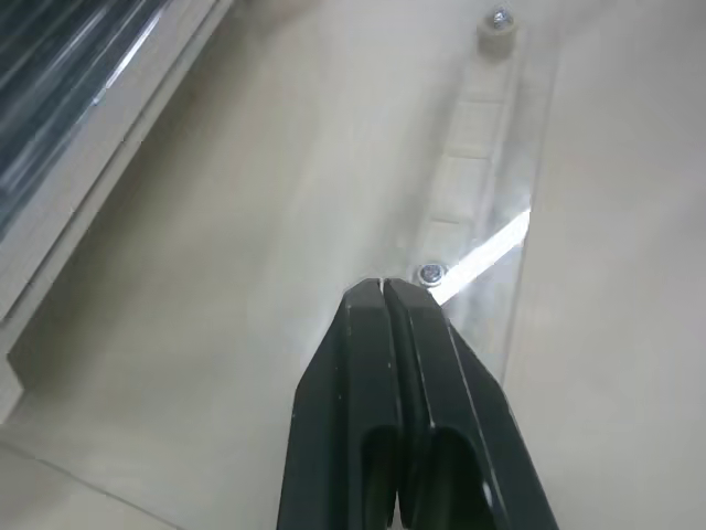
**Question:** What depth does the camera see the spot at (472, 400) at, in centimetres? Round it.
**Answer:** 6 centimetres from the camera.

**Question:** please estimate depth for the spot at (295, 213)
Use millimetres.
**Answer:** Its depth is about 152 millimetres.

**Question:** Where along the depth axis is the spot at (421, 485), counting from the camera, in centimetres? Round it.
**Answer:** 6 centimetres from the camera.

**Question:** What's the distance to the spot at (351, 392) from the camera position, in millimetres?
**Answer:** Somewhere near 60 millimetres.

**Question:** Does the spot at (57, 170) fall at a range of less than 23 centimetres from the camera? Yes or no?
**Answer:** yes

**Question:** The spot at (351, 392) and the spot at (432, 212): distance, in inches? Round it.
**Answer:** roughly 3 inches

